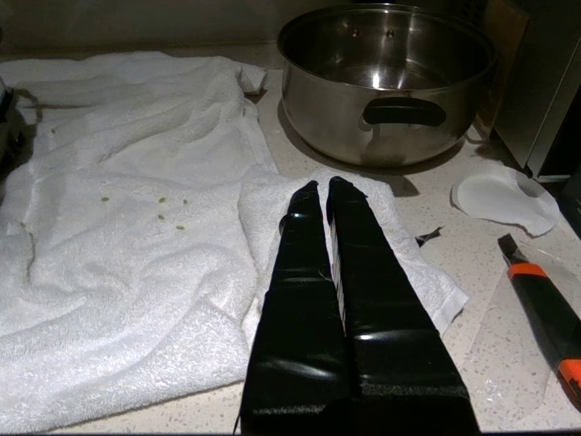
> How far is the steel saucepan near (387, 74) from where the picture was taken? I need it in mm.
597mm.
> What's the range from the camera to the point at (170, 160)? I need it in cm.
51.3cm.
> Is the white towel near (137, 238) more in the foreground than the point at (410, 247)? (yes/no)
No.
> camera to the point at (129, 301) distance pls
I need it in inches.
14.4in.
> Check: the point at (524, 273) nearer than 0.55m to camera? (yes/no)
Yes.
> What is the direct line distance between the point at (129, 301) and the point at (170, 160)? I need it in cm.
20.2cm.
